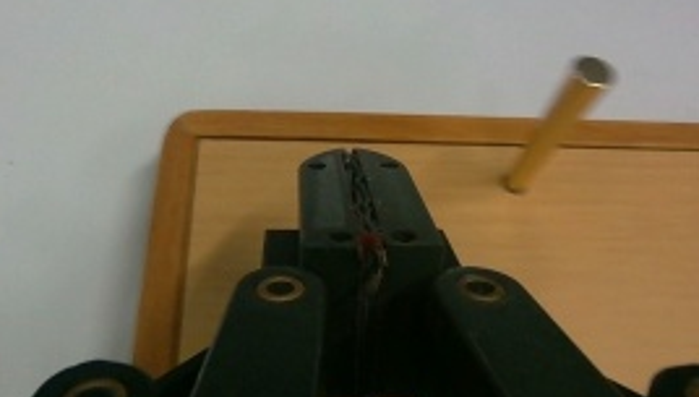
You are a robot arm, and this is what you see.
[INFO] 3D distance between pixel x=632, y=338 and pixel x=105, y=212: 13 cm.
[INFO] Euclidean pixel x=507, y=212–pixel x=569, y=90: 3 cm.
[INFO] depth diff pixel x=379, y=69 - pixel x=569, y=90: 7 cm.
[INFO] Distance (pixel x=241, y=181, pixel x=379, y=69): 7 cm.
